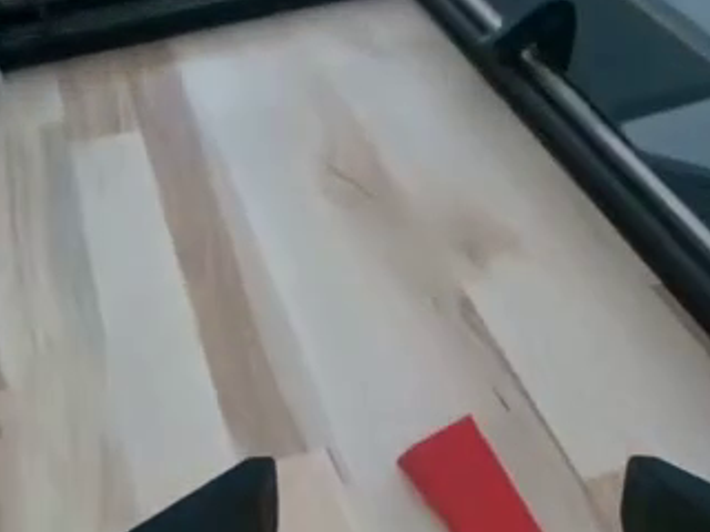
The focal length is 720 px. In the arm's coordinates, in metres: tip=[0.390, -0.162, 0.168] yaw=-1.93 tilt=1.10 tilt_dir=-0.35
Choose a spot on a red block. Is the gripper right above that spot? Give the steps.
Red block: at (475, 497)
Going straight down, the gripper lands: below the picture
Gap right in the picture ≈ 0.021 m
Gap up in the picture ≈ 0.091 m
Picture right, in the arm's axes = (cos(yaw), sin(yaw)) = (cos(-1.93), sin(-1.93)) = (-0.352, -0.936)
Picture up, in the arm's axes = (-sin(yaw), cos(yaw)) = (0.936, -0.352)
Move = gap right × picture right + gap up × picture up = 0.021 × (-0.352, -0.936) + 0.091 × (0.936, -0.352) = (0.078, -0.052) m
Target = tip + move = (0.390, -0.162) + (0.078, -0.052) = (0.468, -0.214) m
Length of the move = √(0.078² + (-0.052)²) = 0.094 m
Lined up (within 0.02 m)? 0.094 ≥ 0.02, so no
